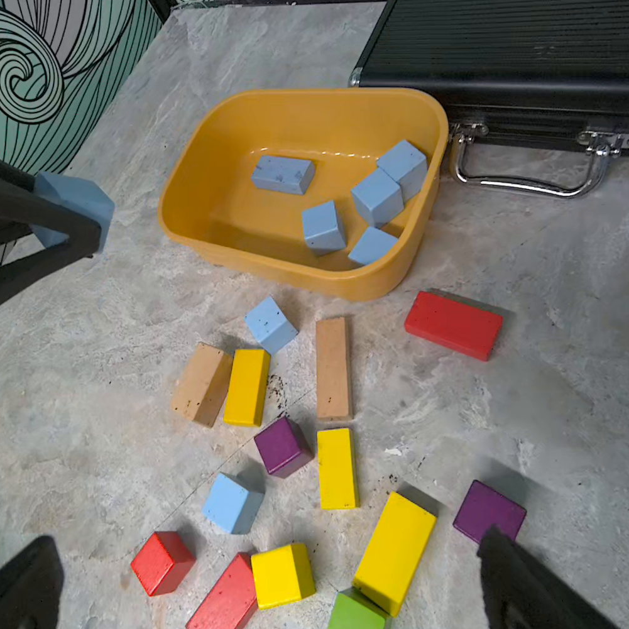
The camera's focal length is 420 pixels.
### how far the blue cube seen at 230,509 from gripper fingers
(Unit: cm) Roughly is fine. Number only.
22

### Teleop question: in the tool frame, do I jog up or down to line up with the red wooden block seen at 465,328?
down

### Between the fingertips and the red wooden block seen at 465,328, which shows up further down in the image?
the fingertips

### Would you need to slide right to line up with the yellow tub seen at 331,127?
yep

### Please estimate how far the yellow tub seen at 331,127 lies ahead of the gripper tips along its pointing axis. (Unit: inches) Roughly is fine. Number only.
15

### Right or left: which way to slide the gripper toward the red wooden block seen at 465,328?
right

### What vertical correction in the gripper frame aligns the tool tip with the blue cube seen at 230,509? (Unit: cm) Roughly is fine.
16 down

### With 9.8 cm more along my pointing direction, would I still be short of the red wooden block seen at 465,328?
yep

